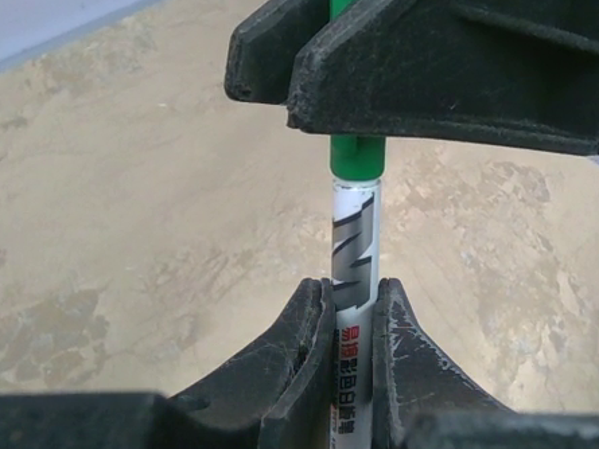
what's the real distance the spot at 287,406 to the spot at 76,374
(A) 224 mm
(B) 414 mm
B
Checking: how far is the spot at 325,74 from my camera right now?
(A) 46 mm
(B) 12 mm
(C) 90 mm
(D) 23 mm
C
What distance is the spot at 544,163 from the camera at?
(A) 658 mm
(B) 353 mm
A
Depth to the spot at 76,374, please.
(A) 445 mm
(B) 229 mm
A
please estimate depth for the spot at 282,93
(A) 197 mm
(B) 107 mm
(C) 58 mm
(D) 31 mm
B
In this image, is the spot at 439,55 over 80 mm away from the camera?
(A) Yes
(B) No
A
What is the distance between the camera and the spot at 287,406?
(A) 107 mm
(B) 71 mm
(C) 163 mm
B
